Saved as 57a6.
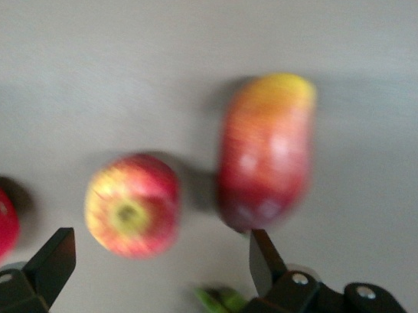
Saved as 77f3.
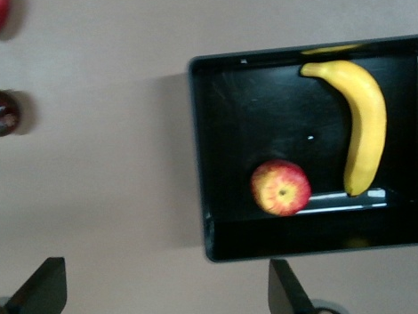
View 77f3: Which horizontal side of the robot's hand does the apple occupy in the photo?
right
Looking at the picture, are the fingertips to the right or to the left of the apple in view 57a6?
right
